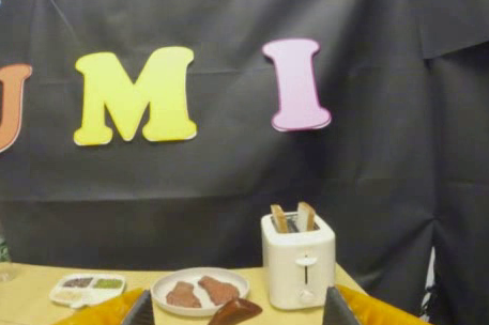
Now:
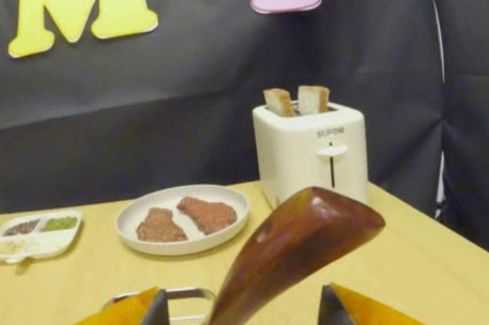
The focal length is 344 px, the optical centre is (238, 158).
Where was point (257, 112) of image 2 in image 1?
[264, 221]
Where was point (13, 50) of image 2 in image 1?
[77, 139]
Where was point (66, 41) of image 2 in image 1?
[122, 138]
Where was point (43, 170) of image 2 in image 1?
[94, 238]
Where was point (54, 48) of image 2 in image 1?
[111, 143]
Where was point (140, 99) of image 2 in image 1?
[178, 194]
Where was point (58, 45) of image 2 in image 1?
[115, 141]
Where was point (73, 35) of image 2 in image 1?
[127, 135]
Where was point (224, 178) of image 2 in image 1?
[236, 263]
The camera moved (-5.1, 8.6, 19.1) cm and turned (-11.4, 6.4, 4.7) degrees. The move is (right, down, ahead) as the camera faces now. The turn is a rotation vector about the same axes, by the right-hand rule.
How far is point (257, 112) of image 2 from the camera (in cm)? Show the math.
Match in image 1: (264, 221)
Lens distortion: too large to triangulate
Estimated depth ≈ 52.0 cm
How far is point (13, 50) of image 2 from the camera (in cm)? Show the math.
Match in image 1: (77, 139)
Lens distortion: too large to triangulate
Estimated depth ≈ 61.8 cm
